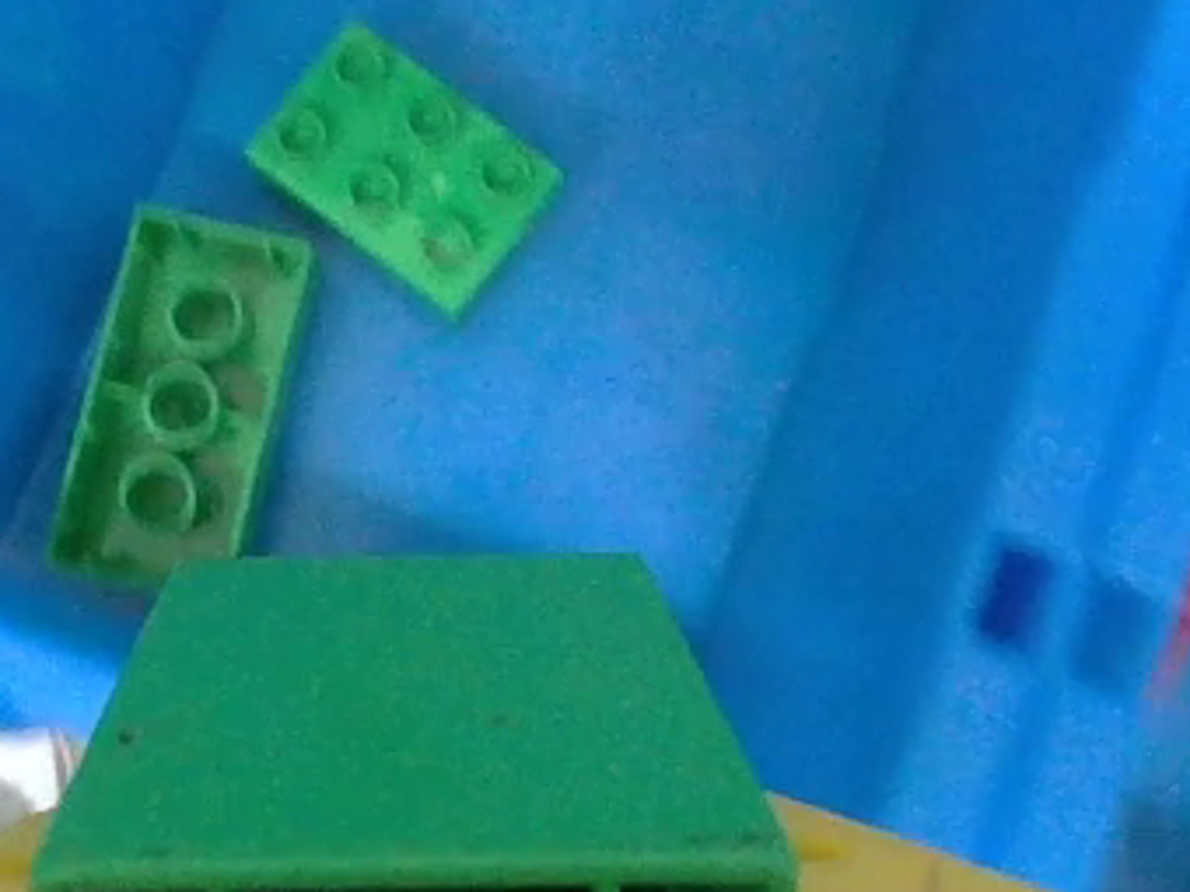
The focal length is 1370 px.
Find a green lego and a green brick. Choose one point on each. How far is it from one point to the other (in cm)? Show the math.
Green lego: pixel (414, 879), depth ~ 5.5 cm
Green brick: pixel (211, 299), depth ~ 24.2 cm
Difference across the image ~ 4.4 cm
Depth difference = 24.2 - 5.5 = 18.7 cm
Total distance = sqrt(difference across the image**2 + depth difference**2) = sqrt(4.4**2 + 18.7**2) = 19.2 cm
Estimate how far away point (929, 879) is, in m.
0.07
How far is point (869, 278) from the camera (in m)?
0.23
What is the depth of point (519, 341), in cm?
25.4
